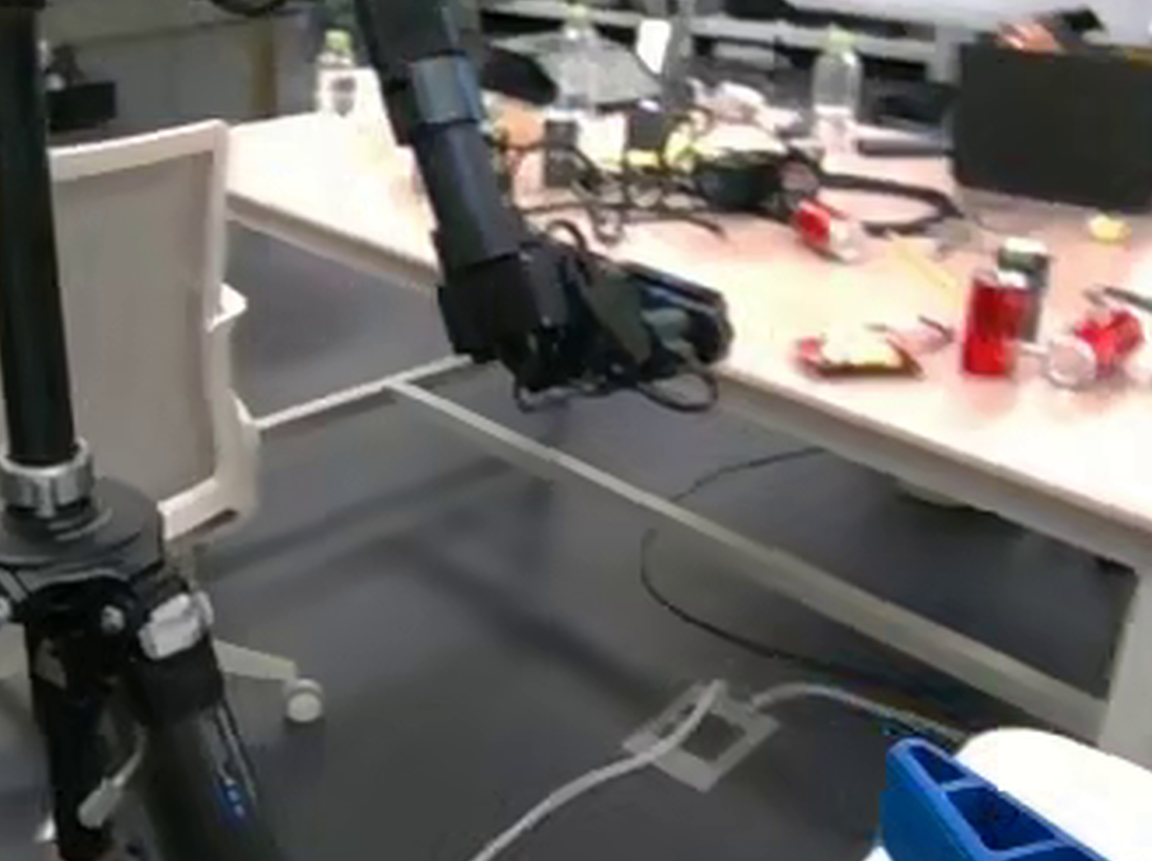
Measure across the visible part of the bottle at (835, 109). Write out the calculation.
True span: about 19.4 cm
Edges: (835, 29), (835, 155)
Span in the image = 155 - 29 = 126 px
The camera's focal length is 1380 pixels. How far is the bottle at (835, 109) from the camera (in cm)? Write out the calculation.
Distance from the camera = focal length * true span / span in the image = 1380 * 19.4 / 126 = 212.5 cm
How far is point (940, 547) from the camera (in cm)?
255.8
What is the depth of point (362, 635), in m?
2.325
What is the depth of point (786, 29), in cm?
649.7
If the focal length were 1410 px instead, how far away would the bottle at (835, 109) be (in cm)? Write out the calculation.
Distance from the camera = focal length * true span / span in the image = 1410 * 19.4 / 126 = 217.1 cm
